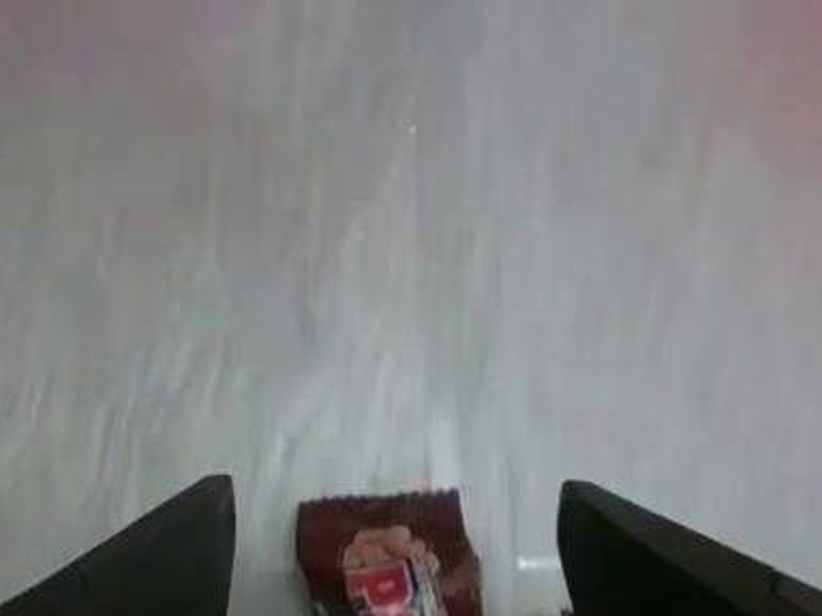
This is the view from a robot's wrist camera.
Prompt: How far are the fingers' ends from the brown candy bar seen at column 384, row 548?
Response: 4.2cm

